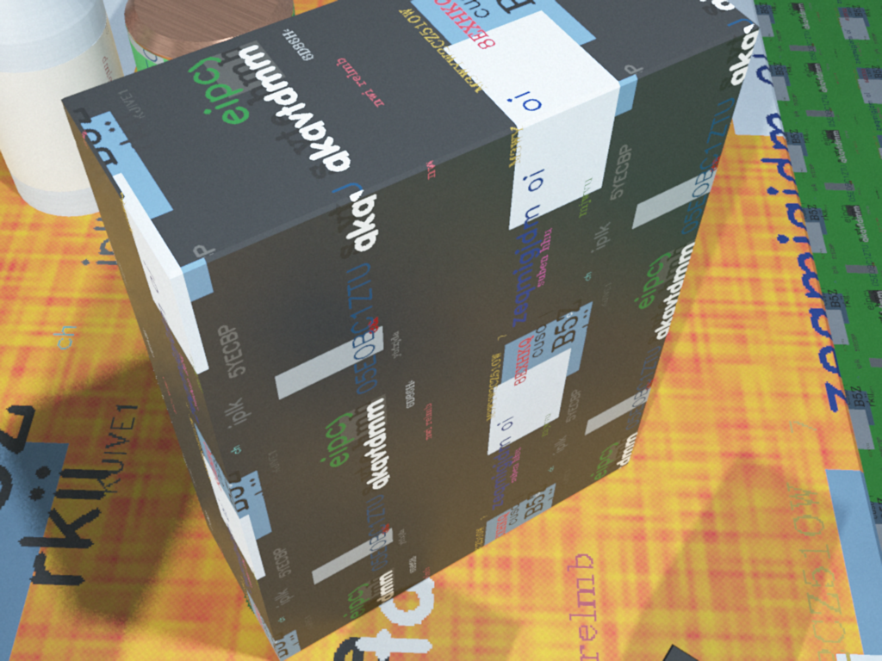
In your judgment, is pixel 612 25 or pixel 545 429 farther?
pixel 545 429

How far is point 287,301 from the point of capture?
0.22 m

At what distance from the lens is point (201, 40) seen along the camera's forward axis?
0.33 meters

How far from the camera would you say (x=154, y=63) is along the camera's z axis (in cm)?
33.3

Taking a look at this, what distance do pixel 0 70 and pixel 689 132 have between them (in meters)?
0.27

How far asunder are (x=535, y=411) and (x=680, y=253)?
0.06 meters

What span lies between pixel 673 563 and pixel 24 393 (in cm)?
24.6

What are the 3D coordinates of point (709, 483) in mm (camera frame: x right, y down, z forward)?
(97, 55, 390)

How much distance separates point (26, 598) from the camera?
1.181 ft

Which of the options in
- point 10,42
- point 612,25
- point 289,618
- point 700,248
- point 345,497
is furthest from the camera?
point 700,248

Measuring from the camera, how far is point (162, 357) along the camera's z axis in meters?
0.27

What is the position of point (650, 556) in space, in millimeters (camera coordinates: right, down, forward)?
(72, 78, 372)

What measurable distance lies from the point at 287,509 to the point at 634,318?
0.11m

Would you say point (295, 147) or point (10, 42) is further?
point (10, 42)

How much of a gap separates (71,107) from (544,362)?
14.1cm

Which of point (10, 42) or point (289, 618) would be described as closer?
point (289, 618)

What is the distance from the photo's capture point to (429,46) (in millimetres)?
233

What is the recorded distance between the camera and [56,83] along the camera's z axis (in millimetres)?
410

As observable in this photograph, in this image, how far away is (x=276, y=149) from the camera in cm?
21.3

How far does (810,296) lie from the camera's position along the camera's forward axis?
0.44 m

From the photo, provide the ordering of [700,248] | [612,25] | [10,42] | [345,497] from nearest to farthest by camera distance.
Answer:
[612,25], [345,497], [10,42], [700,248]

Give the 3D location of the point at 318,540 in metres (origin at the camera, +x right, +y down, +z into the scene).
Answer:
(-0.034, 0.058, 0.300)

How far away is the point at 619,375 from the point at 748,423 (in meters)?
0.10
